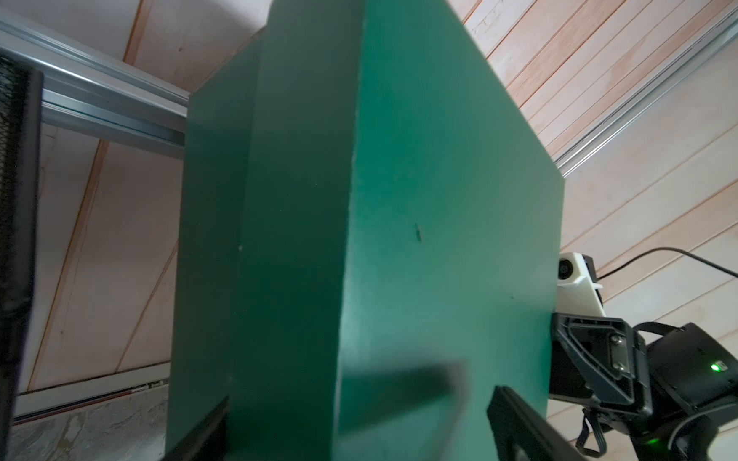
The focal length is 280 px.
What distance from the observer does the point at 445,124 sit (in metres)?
0.086

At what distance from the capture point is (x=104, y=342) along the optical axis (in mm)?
317

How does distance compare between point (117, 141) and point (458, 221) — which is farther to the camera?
point (117, 141)

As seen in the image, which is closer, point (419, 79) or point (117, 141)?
point (419, 79)

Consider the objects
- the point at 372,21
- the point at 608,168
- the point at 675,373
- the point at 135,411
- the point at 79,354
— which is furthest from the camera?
the point at 608,168

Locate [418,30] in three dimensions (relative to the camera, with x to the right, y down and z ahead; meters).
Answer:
(0.013, -0.048, 0.074)

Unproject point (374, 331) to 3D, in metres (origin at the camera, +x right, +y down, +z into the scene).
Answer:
(0.001, 0.022, 0.065)

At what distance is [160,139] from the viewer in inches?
6.81

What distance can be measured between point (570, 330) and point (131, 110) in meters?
0.330

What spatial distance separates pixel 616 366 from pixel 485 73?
0.244 metres

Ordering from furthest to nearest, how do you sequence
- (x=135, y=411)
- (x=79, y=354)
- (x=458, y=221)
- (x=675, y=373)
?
(x=135, y=411) > (x=79, y=354) > (x=675, y=373) > (x=458, y=221)

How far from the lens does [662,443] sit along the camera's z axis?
0.256m

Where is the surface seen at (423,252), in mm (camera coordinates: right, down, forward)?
(15, 6, 79)

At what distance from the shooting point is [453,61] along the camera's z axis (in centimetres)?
8.9

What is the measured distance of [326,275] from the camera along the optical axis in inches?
2.37

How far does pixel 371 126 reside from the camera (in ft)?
0.203

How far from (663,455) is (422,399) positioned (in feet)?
1.140

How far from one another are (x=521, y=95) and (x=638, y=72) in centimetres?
29.0

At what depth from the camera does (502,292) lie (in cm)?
13.0

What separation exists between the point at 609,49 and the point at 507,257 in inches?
20.28

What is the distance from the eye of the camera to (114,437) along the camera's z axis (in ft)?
1.077

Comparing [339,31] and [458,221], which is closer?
[339,31]

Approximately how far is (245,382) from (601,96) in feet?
2.311
